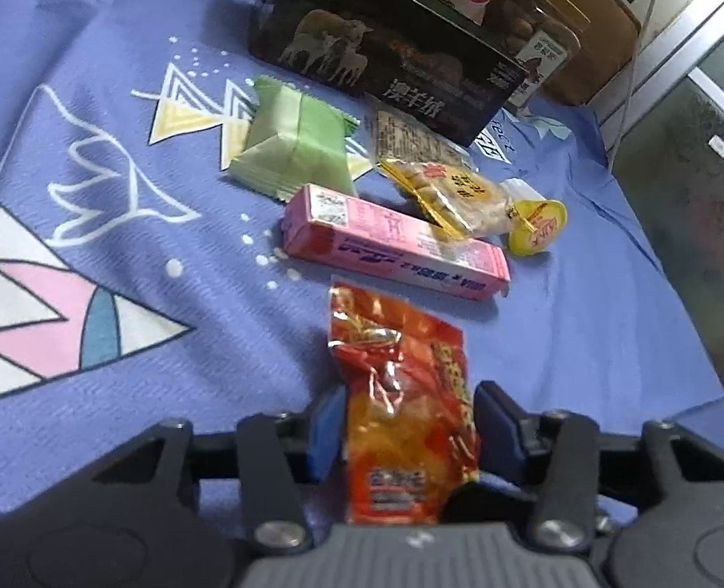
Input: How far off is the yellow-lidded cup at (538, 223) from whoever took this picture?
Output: It's about 29.2 centimeters away.
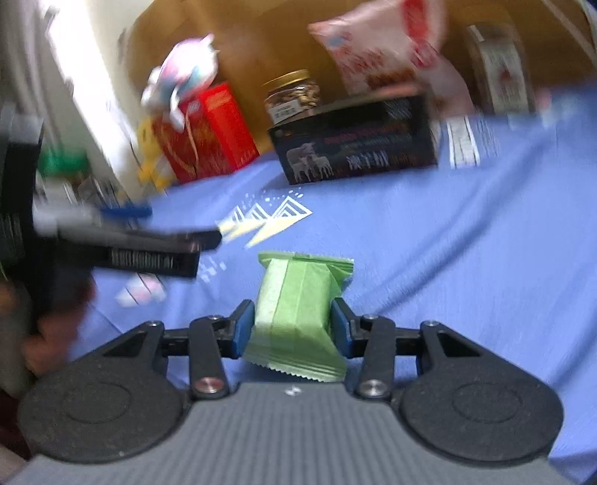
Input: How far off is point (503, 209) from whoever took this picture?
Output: It's about 15.0 centimeters away.
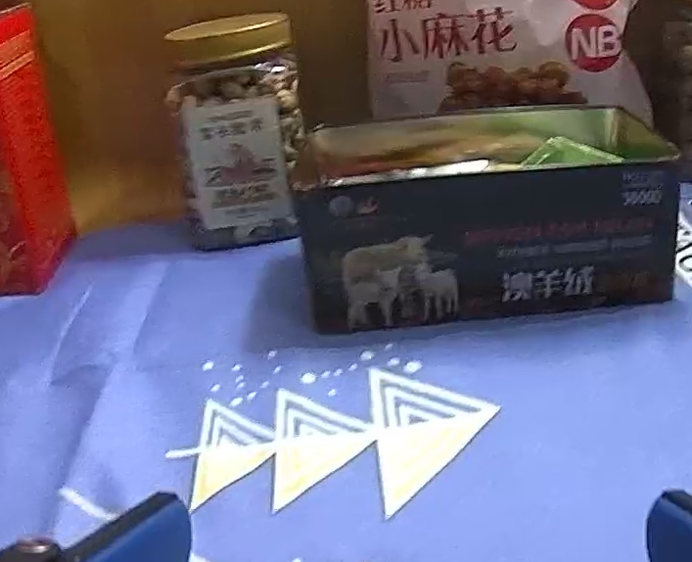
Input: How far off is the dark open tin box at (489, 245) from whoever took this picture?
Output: It's about 36.6 centimeters away.
